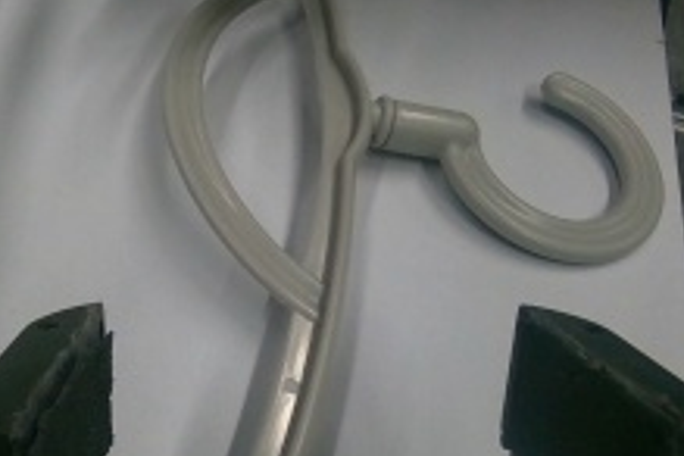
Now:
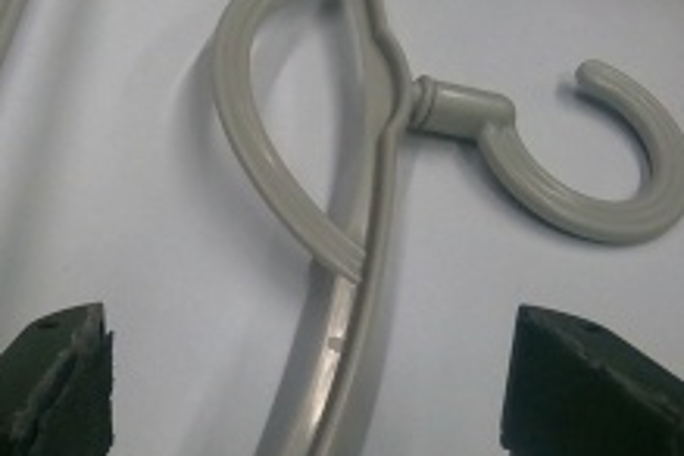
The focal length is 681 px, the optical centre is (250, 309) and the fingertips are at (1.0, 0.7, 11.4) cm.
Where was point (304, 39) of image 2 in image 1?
[261, 59]
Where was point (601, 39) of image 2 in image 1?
[567, 50]
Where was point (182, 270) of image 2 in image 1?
[135, 311]
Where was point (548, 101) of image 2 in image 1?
[513, 117]
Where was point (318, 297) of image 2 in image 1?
[275, 335]
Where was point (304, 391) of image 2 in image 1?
[261, 434]
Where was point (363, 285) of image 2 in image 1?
[321, 321]
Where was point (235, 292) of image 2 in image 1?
[193, 331]
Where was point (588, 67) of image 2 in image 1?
[554, 79]
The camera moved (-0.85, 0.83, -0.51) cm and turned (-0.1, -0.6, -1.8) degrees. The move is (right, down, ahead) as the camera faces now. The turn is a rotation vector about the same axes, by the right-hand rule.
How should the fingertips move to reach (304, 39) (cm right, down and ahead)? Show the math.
Match in image 1: (261, 59)
Lens distortion: small
Without the rotation = (261, 59) rotated by (0.1, 0.6, 1.8) degrees = (276, 58)
Shift in x = 276 − 304 = -28 px
Pixels from centre = 276 − 250 = 26 px
Depth = (focal length × move right − pixels from centre × move ahead) / shift = (681 × (-0.85) − 26 × (-0.51)) / (-28) = (-578.85 − (-13.26)) / (-28) = -565.59 / (-28) = 20.2 cm
Right of the camera = (x − centre x) × depth / focal length = (304 − 250) × 20.2 / 681 = 1.6 cm
Down from the camera = (y − centre y) × depth / focal length = (39 − 309) × 20.2 / 681 = -8.0 cm
From the fingertips = (right, down, depth) − fingertips = (1.6, -8.0, 20.2) − (1.0, 0.7, 11.4) = (0.6, -8.7, 8.8) cm
Between the fingers? no
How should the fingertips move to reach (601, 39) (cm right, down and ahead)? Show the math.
Match in image 1: (567, 50)
Lens distortion: small
Without the rotation = (567, 50) rotated by (0.1, 0.6, 1.8) degrees = (584, 58)
Shift in y = 58 − 39 = 19 px
Pixels from centre = 58 − 309 = -251 px
Depth = (focal length × move down − pixels from centre × move ahead) / shift = (681 × 0.83 − (-251) × (-0.51)) / 19 = (565.23 − 128.01) / 19 = 437.22 / 19 = 23.0 cm
Right of the camera ≈ 12.0 cm
Down from the camera ≈ -9.3 cm
From the fingertips = (right, down, depth) − fingertips = (12.0, -9.3, 23.0) − (1.0, 0.7, 11.4) = (11.0, -10.0, 11.6) cm
Between the fingers? no
